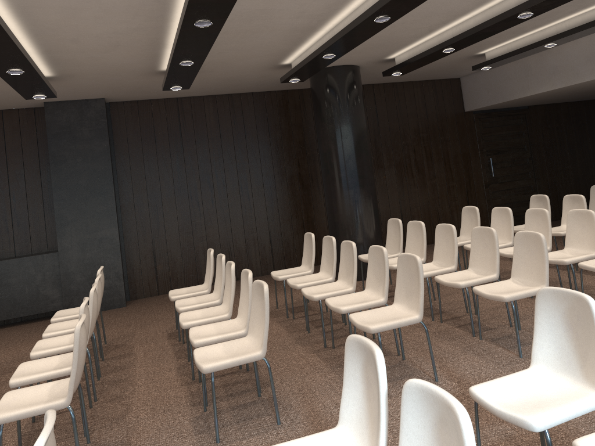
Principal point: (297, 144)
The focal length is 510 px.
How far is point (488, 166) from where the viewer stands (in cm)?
1032

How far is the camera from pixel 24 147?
771cm

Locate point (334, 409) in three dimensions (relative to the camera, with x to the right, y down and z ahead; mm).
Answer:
(259, 1828, 3515)

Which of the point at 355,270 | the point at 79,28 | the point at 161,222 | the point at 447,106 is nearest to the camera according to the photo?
the point at 79,28

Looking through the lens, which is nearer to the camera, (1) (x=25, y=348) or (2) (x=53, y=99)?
(1) (x=25, y=348)

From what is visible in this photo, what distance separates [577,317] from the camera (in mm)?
2508

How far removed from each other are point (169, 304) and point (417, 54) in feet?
16.3

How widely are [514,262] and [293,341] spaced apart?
2.22m

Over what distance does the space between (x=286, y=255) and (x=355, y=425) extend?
261 inches

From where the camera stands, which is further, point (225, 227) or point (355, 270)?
point (225, 227)

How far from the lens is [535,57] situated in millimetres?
8345

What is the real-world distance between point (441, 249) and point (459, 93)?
17.5 feet

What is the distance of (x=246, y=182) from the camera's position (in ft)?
28.6

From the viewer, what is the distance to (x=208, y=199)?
849cm

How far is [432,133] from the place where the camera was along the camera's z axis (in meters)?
9.92

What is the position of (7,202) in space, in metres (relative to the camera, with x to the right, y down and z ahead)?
(-4.32, 0.87, 7.57)

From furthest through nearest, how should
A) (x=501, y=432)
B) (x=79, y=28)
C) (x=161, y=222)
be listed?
1. (x=161, y=222)
2. (x=79, y=28)
3. (x=501, y=432)

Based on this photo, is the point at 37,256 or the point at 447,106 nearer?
the point at 37,256

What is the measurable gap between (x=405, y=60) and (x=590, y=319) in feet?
16.3

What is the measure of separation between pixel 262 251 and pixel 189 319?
408cm

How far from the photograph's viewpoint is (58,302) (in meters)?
7.34

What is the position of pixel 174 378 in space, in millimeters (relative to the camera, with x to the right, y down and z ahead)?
(-1082, 2052, 4464)

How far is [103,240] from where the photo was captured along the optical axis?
7.56 m
